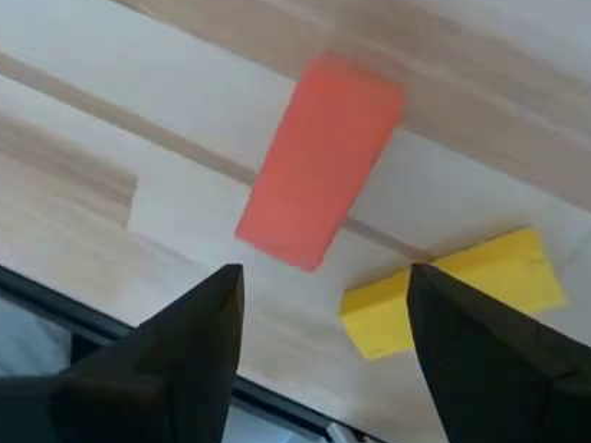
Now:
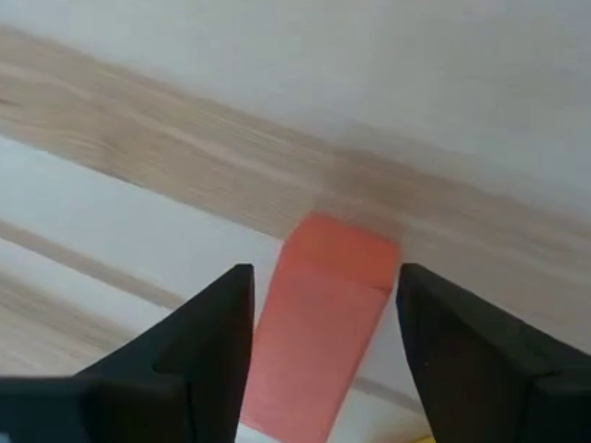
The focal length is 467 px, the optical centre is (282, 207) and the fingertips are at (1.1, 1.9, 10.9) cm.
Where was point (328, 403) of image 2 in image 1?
[324, 232]
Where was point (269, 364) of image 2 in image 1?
[273, 195]
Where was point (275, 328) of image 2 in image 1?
[281, 163]
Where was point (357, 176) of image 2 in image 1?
[375, 16]
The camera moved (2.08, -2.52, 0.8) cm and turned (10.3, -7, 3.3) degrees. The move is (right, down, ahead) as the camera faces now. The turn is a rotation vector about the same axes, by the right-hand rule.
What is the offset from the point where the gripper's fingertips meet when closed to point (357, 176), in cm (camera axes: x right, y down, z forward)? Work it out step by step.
Match in image 1: (375, 16)
Lens distortion: small
Corrected for the turn = (375, 16) rotated by (-10.3, 7, -3.3) degrees = (420, 98)
Disparity in y = 98 − 176 = -78 px
Pixels from centre = 98 − 207 = -109 px
Depth = (focal length × move down − pixels from centre × move ahead) / disparity = (467 × (-2.52) − (-109) × 0.8) / (-78) = (-1176.84 − (-87.2)) / (-78) = -1089.64 / (-78) = 14.0 cm
Right of the camera = (x − centre x) × depth / focal length = (357 − 282) × 14.0 / 467 = 2.2 cm
Down from the camera = (y − centre y) × depth / focal length = (176 − 207) × 14.0 / 467 = -0.9 cm
From the fingertips = (right, down, depth) − fingertips = (2.2, -0.9, 14.0) − (1.1, 1.9, 10.9) = (1.1, -2.8, 3.1) cm
Would closing now pinch that exact spot? no
